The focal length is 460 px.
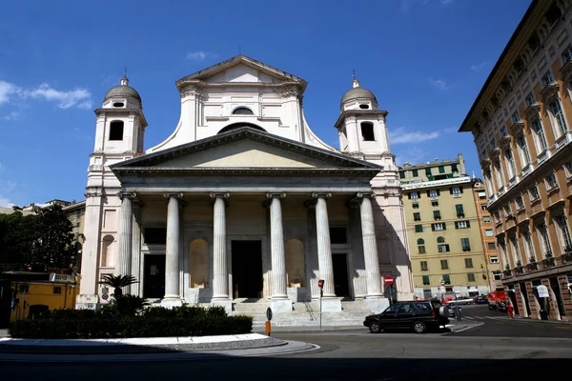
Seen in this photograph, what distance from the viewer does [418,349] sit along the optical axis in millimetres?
13266

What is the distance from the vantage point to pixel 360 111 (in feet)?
133

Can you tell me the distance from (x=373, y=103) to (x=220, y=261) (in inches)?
843

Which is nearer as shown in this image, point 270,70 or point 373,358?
point 373,358

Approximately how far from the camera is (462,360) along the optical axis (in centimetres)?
1043

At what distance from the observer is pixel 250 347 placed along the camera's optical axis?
1368 centimetres

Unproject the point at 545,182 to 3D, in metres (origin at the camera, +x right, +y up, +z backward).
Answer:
(15.55, 0.49, -27.36)

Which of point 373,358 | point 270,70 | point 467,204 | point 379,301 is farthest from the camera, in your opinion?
point 467,204

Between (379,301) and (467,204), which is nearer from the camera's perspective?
(379,301)

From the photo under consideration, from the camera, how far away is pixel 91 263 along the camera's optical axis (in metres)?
33.5

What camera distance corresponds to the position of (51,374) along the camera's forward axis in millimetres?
9102

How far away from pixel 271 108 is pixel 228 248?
1316 centimetres

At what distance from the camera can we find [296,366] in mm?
10070

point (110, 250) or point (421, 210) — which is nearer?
point (110, 250)

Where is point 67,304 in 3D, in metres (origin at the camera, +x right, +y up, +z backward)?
(-18.51, -9.64, -38.66)

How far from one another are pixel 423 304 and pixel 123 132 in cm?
2789

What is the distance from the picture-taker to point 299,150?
32.4 metres

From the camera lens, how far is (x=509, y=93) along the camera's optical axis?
31703 mm

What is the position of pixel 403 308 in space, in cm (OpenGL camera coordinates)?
(545, -545, -2116)

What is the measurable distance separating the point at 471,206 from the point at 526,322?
4114cm

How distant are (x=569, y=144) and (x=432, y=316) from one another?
12.0 m

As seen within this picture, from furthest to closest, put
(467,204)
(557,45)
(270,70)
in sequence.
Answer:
(467,204), (270,70), (557,45)

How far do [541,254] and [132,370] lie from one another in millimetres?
27320
